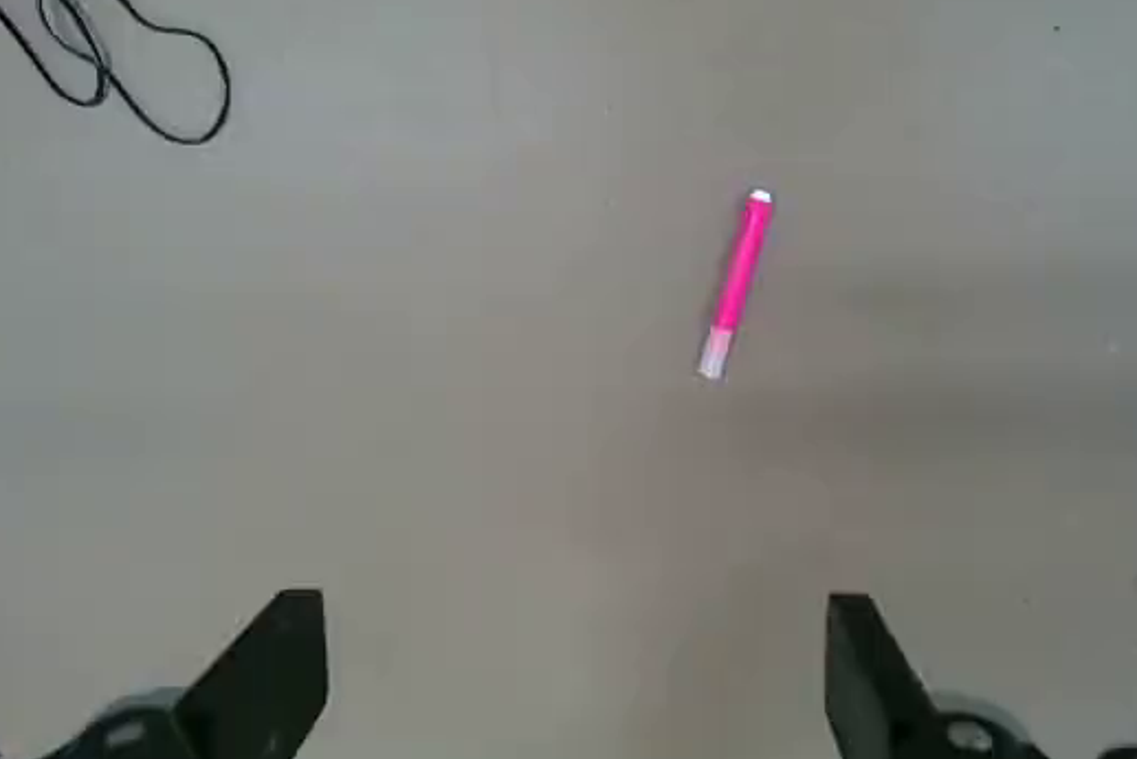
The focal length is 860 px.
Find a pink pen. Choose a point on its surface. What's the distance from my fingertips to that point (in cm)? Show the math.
Where the fingertips would meet: pixel (581, 606), depth ~ 15.6 cm
Pink pen: pixel (733, 284), depth ~ 58.6 cm
Ahead = object depth - fingertip depth = 58.6 - 15.6 = 43.0 cm
Right of the fingertips ~ 8.1 cm
Down from the fingertips ~ -8.1 cm
Distance = sqrt(ahead**2 + right**2 + down**2) = sqrt(43.0**2 + 8.1**2 + (-8.1)**2) = 44.5 cm
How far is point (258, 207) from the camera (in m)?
0.599
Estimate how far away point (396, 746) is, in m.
0.668
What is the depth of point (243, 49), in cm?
58.2
